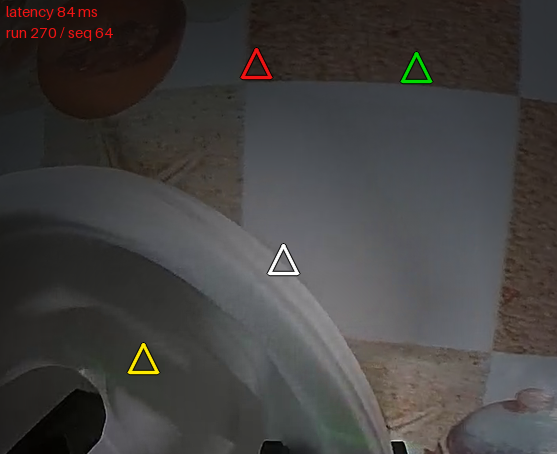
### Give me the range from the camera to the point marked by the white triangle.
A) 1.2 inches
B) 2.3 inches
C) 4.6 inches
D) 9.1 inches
C

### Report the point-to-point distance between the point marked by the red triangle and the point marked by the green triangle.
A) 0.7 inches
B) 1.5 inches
B

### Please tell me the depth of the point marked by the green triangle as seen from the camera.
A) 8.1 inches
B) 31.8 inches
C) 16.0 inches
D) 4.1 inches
D

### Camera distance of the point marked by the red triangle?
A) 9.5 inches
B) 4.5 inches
B

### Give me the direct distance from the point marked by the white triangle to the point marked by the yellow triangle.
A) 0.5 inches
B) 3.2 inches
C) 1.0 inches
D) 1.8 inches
D

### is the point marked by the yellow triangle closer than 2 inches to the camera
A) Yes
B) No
B

